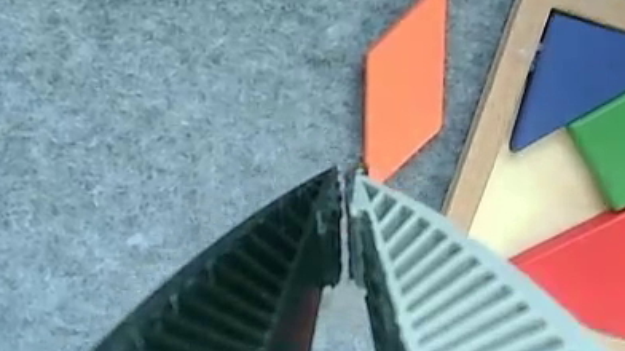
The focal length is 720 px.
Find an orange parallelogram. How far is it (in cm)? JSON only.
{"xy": [402, 80], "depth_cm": 23.4}
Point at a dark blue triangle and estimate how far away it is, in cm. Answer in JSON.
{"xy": [584, 67], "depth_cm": 23.7}
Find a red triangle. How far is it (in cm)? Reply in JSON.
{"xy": [624, 275], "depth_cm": 24.8}
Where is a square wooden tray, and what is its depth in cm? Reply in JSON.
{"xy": [490, 110], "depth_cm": 23.9}
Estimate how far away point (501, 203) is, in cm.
24.9
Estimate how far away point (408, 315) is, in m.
0.095
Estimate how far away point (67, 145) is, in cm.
24.2
